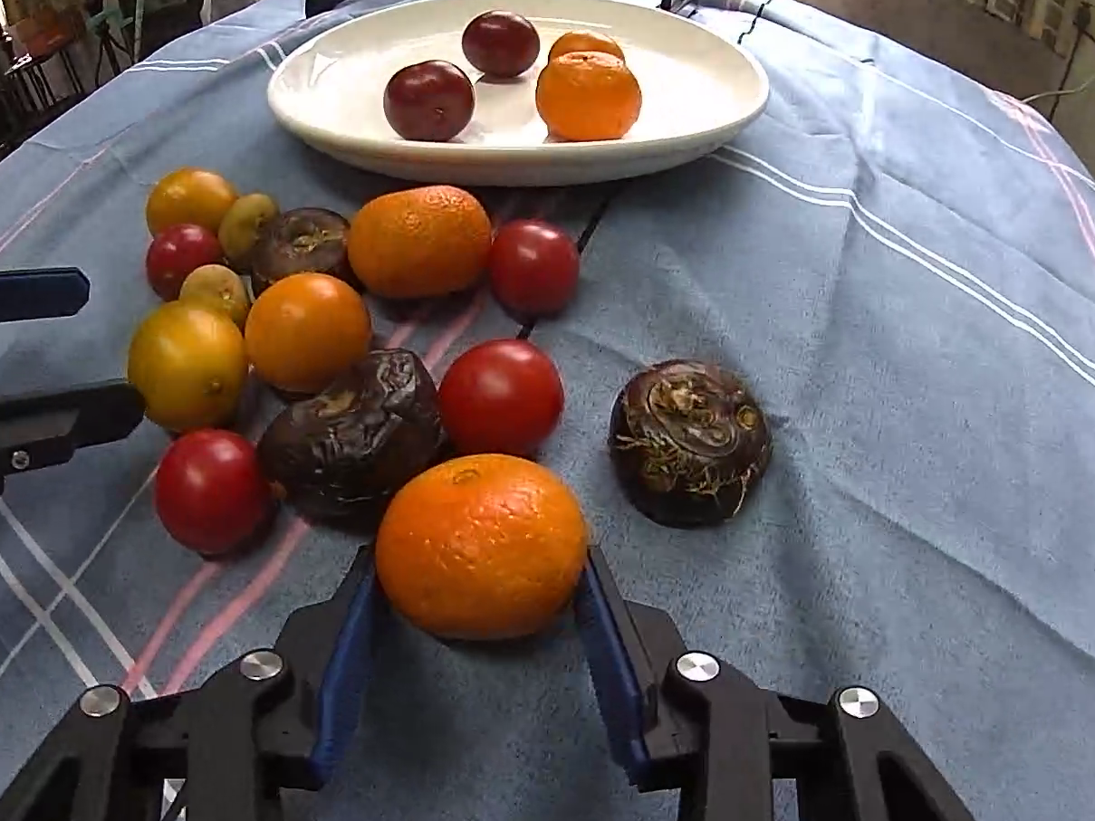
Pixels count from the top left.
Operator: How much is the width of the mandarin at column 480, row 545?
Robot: 4.2 centimetres
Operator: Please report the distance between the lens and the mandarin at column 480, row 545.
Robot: 9.8 centimetres
